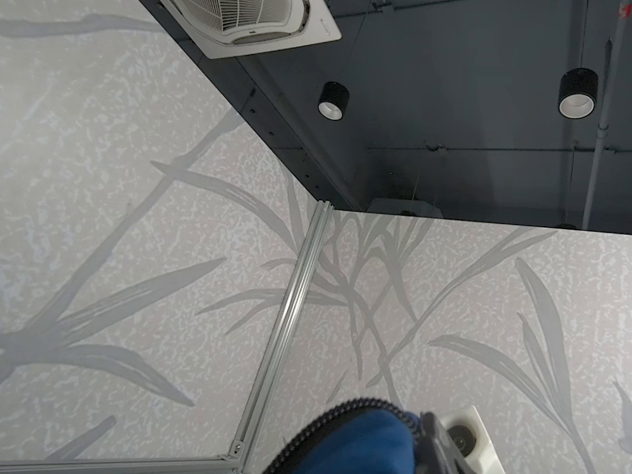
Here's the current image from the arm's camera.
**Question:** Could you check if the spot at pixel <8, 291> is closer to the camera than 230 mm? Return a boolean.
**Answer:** false

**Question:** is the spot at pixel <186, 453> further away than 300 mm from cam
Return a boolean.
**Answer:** true

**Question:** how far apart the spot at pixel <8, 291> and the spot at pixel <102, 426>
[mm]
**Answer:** 219

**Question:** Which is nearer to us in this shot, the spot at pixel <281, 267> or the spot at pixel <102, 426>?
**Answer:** spot at pixel <102, 426>

